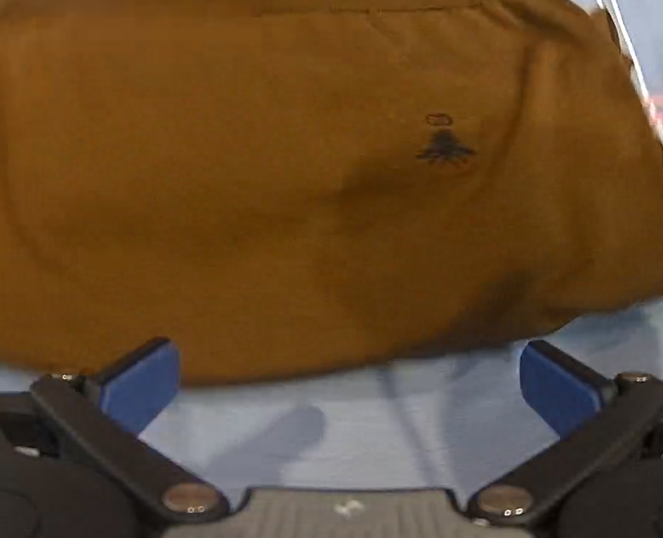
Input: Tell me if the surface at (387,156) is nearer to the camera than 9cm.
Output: no
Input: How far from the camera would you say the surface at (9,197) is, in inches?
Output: approximately 7in
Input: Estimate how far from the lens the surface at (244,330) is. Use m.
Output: approximately 0.19m
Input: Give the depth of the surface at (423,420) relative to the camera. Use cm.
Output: approximately 18cm
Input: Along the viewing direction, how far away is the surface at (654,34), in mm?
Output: approximately 273mm
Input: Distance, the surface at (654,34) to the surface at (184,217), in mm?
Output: approximately 299mm
